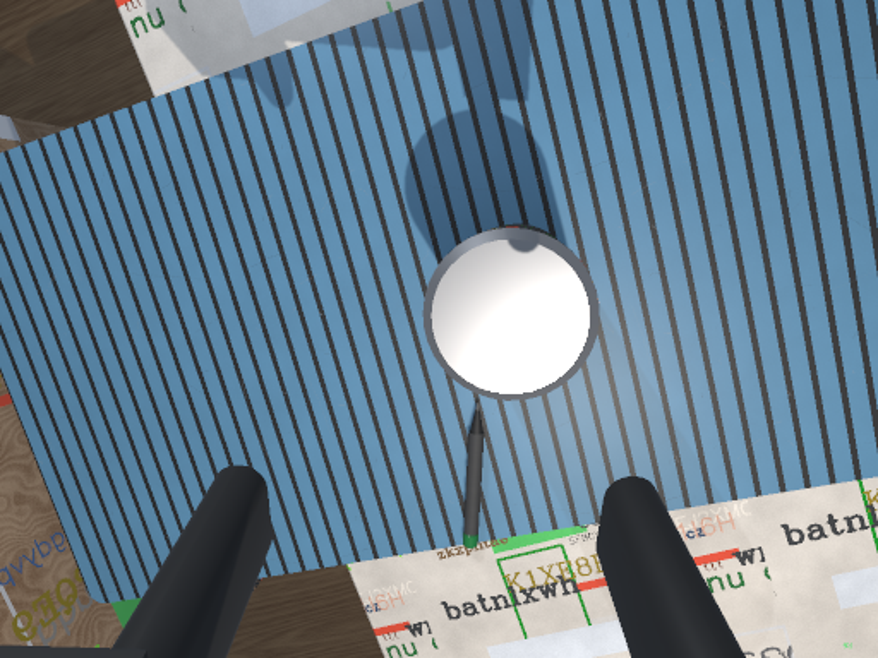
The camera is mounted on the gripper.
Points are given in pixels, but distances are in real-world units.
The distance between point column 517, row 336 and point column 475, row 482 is 6.4 inches.
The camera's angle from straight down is 14 degrees.
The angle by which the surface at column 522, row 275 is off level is 0 degrees.
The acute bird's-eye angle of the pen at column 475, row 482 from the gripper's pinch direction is 89 degrees.
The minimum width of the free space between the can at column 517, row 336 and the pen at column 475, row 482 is 1.6 inches.
